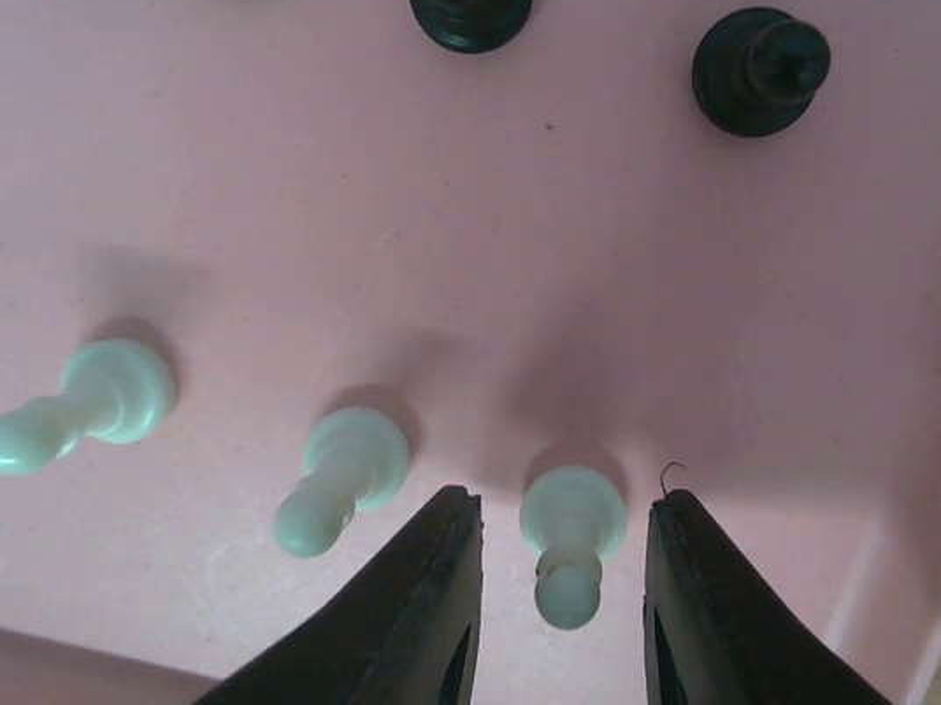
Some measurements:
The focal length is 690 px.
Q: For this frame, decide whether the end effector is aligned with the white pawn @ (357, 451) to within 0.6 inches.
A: Nope
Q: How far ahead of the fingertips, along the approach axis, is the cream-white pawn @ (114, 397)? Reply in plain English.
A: 0.3 inches in the pointing direction.
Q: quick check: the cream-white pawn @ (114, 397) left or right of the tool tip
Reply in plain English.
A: I'd say left.
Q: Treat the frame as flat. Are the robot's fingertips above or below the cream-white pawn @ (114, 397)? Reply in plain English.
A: The robot's fingertips appear below the cream-white pawn @ (114, 397) in the frame.
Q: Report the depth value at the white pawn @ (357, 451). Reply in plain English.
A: 3.9 inches.
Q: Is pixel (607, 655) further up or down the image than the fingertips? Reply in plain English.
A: In the image, pixel (607, 655) appears further down.
